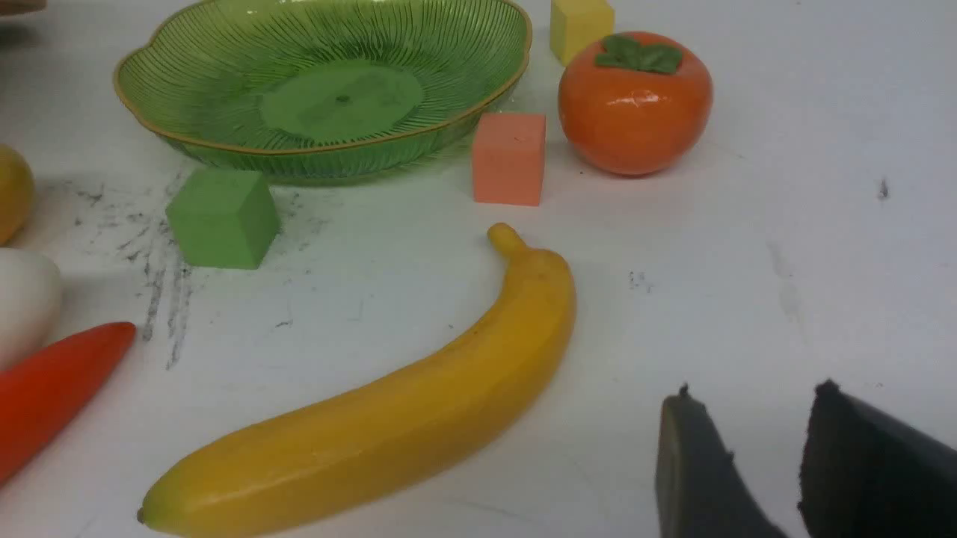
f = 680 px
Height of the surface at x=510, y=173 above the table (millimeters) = 20
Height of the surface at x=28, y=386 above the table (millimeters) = 28
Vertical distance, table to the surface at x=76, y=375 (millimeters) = 18
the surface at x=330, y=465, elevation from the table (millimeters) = 29
